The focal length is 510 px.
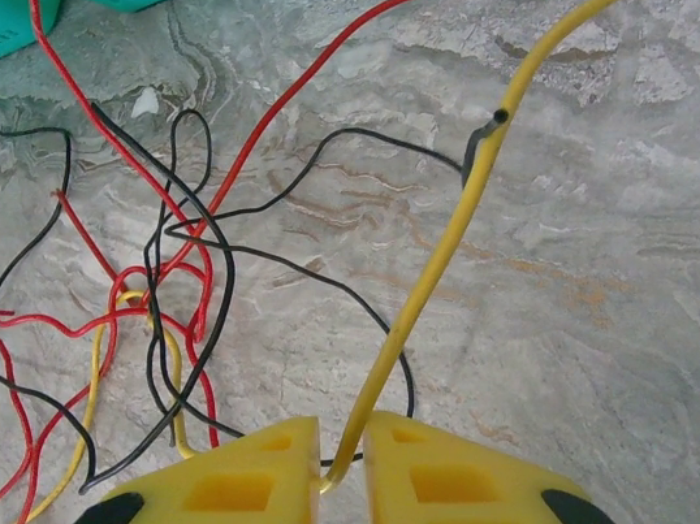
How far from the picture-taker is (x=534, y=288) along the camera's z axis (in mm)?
157

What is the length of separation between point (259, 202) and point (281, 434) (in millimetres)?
148

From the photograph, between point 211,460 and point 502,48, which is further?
point 502,48

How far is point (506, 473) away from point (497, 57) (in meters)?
0.153

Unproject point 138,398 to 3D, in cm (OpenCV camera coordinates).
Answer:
(-9.4, 6.1, 22.4)

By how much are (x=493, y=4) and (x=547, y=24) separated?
0.075 ft

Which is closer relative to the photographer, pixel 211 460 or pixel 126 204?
pixel 211 460

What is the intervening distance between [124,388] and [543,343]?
0.181 meters

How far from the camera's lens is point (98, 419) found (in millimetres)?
234

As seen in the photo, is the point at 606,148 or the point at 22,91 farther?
the point at 22,91

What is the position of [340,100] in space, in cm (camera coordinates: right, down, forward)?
(-0.4, -6.7, 20.8)

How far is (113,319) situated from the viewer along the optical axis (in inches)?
9.34

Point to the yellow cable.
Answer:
[440,267]

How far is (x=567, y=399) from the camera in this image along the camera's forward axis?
0.146 m

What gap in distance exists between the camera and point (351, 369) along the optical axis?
179 mm

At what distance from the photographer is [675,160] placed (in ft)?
0.479

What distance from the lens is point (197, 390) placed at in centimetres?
20.9

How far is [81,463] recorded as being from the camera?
232 mm
